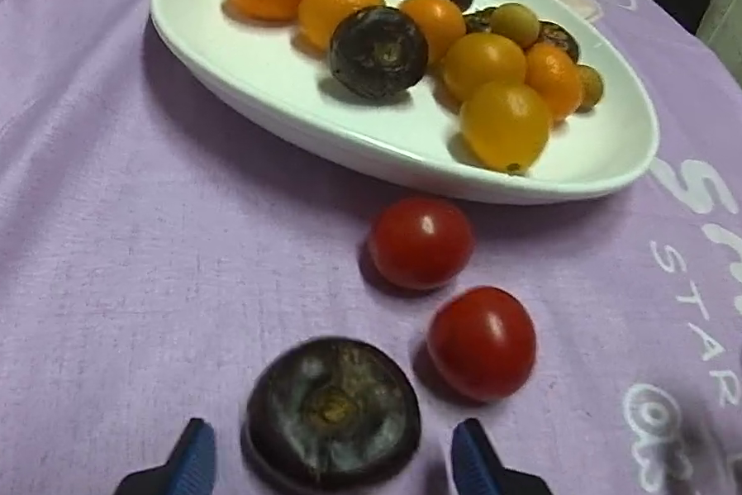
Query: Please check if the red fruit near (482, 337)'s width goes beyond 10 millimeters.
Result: Yes.
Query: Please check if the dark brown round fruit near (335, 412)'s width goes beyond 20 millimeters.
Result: Yes.
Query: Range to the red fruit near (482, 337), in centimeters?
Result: 12.7 centimeters.
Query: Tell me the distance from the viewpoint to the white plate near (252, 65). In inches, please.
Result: 7.9 inches.
